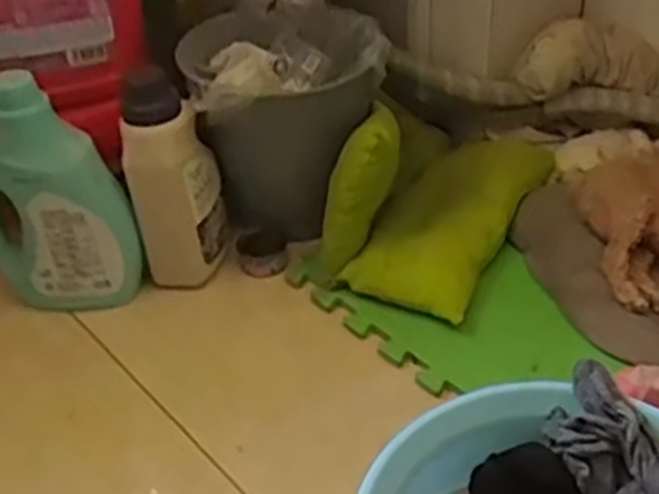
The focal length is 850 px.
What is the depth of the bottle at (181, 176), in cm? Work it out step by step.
Edges: (140, 66), (200, 287)
True size ≈ 28.3 cm
Size in the image = √((200 − 140)² + (287 − 66)²) = 229 px
Distance from the camera = focal length × true size ÷ size in the image = 850 × 28.3 ÷ 229 = 105.0 cm
